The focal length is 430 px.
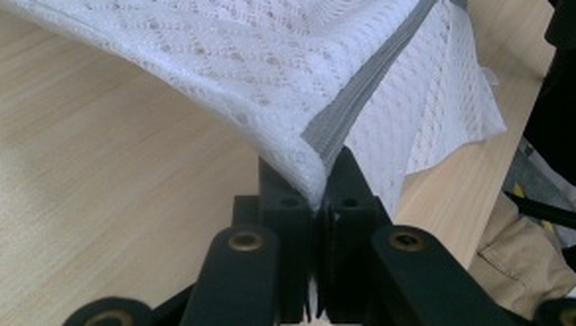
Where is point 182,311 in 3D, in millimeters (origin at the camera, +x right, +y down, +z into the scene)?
(-17, 24, 68)

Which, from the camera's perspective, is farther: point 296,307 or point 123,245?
point 123,245

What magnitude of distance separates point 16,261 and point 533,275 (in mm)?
369

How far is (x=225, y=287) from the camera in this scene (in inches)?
2.45

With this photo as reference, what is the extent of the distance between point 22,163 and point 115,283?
2.13 inches

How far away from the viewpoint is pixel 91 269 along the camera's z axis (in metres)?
0.147

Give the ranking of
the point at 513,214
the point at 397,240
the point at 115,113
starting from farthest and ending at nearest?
1. the point at 513,214
2. the point at 115,113
3. the point at 397,240

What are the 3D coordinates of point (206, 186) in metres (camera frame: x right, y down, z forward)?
(-0.035, 0.010, 0.182)

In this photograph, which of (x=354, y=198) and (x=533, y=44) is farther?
(x=533, y=44)

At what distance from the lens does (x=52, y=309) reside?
0.137 metres

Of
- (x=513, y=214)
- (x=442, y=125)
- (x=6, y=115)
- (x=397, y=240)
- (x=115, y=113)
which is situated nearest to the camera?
(x=397, y=240)

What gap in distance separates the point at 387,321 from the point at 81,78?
0.496 ft

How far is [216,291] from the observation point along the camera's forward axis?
0.061 m

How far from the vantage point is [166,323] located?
65 millimetres

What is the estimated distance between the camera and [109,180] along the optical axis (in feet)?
0.527

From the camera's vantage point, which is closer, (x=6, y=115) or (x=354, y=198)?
(x=354, y=198)

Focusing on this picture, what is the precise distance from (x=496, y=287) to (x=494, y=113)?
0.428 ft

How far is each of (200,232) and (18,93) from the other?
0.285 ft

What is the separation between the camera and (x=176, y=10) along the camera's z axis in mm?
178

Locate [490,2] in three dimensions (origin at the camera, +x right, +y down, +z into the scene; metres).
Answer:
(0.192, -0.153, 0.413)

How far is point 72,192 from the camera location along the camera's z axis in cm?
15.2

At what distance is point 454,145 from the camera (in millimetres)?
288
